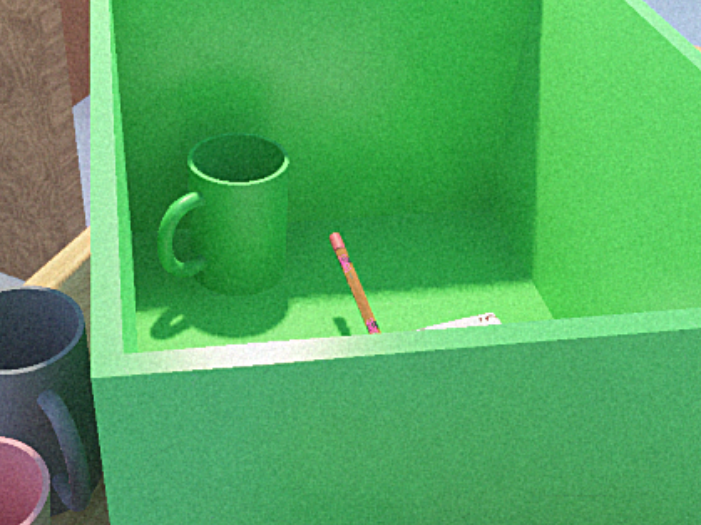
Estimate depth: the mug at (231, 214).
roughly 63.4 cm

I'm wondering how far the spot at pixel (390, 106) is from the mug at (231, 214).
roughly 15.2 cm

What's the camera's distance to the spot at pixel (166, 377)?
roughly 29.7 cm

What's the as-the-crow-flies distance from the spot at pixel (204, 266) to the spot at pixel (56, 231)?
roughly 135.0 cm

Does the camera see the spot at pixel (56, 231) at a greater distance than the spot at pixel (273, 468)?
yep

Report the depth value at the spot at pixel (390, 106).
roughly 70.9 cm

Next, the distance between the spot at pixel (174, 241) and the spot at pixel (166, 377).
roughly 43.2 cm

